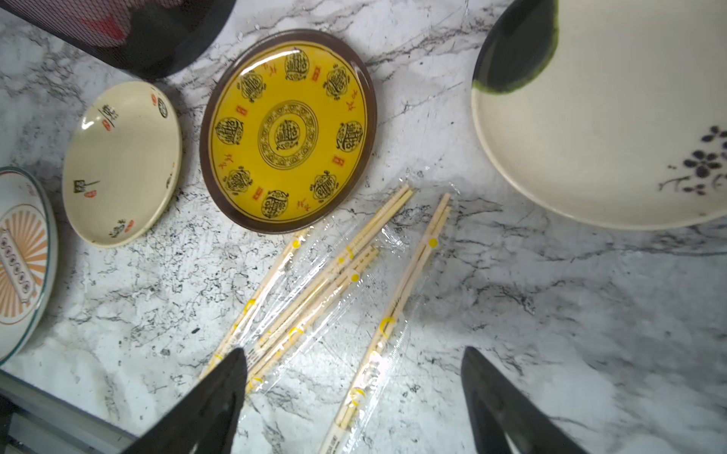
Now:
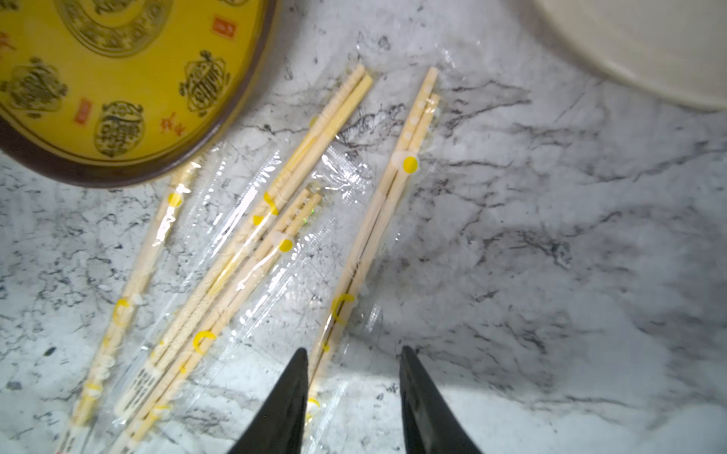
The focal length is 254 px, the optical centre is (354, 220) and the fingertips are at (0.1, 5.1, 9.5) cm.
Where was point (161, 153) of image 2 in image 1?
[296, 219]
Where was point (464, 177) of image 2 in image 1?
[464, 249]
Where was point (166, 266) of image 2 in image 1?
[280, 283]
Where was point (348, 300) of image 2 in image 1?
[391, 321]
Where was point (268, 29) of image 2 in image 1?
[364, 165]
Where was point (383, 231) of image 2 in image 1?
[415, 280]
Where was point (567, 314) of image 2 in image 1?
[536, 347]
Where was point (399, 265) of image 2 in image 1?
[423, 299]
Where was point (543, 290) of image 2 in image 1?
[518, 328]
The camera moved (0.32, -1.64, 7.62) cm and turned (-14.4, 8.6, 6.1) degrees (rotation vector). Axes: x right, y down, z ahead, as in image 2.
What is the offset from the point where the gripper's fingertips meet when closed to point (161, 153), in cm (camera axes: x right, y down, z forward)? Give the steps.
Same point in image 1: (296, 219)
Lens distortion: small
With the camera's turn undone = (296, 219) rotated by (14.4, -8.6, -6.1) degrees = (248, 161)
Disparity in x = 248 - 161 = 87 px
Pixels from centre = 248 - 354 = -106 px
Depth = (focal length · move right - pixels from centre · move ahead) / disparity = (254 · 0.32 - (-106) · 7.62) / 87 = (81.28 - (-807.72)) / 87 = 889 / 87 = 10.2 cm
Right of the camera ≈ -7.7 cm
Down from the camera ≈ -2.5 cm
From the fingertips = (right, down, depth) - fingertips = (-7.7, -2.5, 10.2) - (0.1, 5.1, 9.5) = (-7.8, -7.6, 0.7) cm
Would closing now pinch that exact spot? no
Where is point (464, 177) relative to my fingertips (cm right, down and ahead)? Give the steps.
Same point in image 1: (464, 249)
Lens distortion: small
With the camera's turn undone = (464, 249) rotated by (14.4, -8.6, -6.1) degrees = (421, 176)
Disparity in x = 421 - 464 = -43 px
Pixels from centre = 421 - 354 = 67 px
Depth = (focal length · move right - pixels from centre · move ahead) / disparity = (254 · 0.32 - 67 · 7.62) / (-43) = (81.28 - 510.54) / (-43) = -429.26 / (-43) = 10.0 cm
Right of the camera = (x - centre x) · depth / focal length = (464 - 354) · 10.0 / 254 = 4.3 cm
Down from the camera = (y - centre y) · depth / focal length = (177 - 220) · 10.0 / 254 = -1.7 cm
From the fingertips = (right, down, depth) - fingertips = (4.3, -1.7, 10.0) - (0.1, 5.1, 9.5) = (4.2, -6.8, 0.5) cm
Would closing now pinch that exact spot? no
